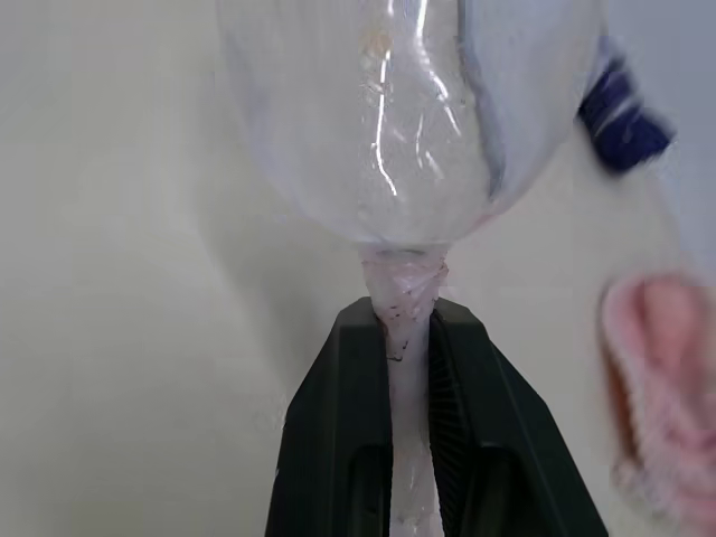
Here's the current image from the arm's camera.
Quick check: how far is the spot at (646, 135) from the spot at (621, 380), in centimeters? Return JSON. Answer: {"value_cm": 22.0}
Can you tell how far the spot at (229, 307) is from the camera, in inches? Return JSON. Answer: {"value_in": 6.2}
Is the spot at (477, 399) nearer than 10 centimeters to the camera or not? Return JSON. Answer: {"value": true}
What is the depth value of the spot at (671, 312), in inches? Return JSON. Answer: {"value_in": 12.9}
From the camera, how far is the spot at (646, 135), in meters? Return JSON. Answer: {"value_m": 0.382}
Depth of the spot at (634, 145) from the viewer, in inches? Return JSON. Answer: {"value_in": 15.0}
